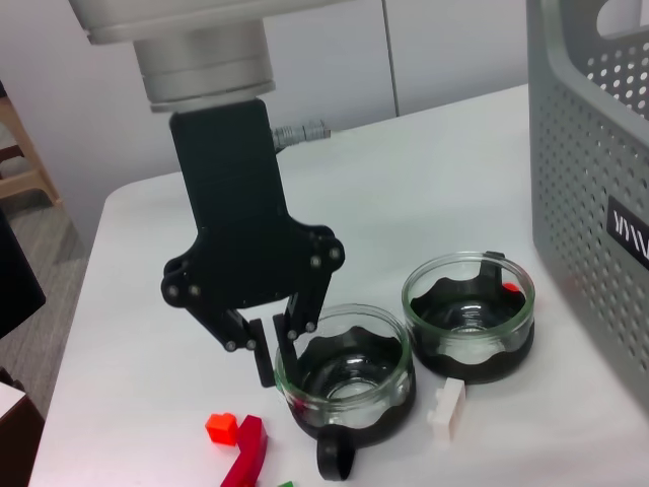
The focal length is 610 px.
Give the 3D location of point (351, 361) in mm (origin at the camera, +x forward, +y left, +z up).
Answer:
(367, -12, -69)

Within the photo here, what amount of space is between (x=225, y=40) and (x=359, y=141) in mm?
419

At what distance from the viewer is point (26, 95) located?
61.7cm

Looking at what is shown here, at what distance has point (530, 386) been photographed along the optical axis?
0.35m

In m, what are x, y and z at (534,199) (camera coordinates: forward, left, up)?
(0.402, -0.133, 0.031)

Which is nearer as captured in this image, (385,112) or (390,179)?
(390,179)

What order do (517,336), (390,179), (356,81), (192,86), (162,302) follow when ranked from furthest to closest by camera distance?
(356,81), (390,179), (162,302), (517,336), (192,86)

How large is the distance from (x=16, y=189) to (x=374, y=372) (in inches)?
91.72

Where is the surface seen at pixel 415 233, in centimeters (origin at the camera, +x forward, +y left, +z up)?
(48.7, -6.7, 1.0)

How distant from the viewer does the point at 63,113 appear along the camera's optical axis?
0.63 m

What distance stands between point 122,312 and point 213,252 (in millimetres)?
251

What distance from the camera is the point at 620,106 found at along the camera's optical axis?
0.27 metres

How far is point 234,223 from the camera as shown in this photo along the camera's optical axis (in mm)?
256

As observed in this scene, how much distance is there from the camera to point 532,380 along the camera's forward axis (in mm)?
352

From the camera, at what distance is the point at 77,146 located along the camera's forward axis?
25.74 inches

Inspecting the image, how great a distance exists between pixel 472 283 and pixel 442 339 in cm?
6.5

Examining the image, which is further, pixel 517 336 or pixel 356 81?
pixel 356 81

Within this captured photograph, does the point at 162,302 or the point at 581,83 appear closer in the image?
the point at 581,83

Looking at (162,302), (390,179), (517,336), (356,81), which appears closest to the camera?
(517,336)

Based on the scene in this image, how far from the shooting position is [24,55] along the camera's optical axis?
59.3cm

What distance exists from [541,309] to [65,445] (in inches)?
12.19

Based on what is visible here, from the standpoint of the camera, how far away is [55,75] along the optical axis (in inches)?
23.93

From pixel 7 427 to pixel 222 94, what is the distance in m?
0.64
